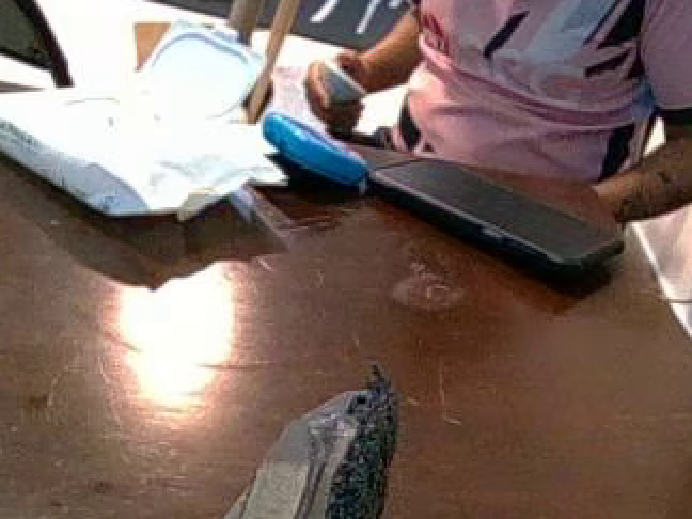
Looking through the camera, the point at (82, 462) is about 30.7 centimetres away.
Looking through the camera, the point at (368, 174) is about 57.6 centimetres away.
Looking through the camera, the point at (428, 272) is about 49.3 centimetres away.
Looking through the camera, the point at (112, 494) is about 29.5 centimetres away.
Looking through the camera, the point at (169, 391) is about 35.1 centimetres away.
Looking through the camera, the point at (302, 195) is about 55.0 centimetres away.
